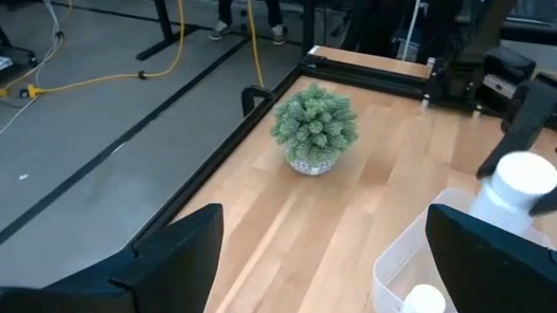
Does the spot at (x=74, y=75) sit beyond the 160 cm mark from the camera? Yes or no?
Yes.
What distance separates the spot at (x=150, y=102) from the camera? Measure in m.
2.387 m.
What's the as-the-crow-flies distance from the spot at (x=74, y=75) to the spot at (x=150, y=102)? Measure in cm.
82.1 cm.
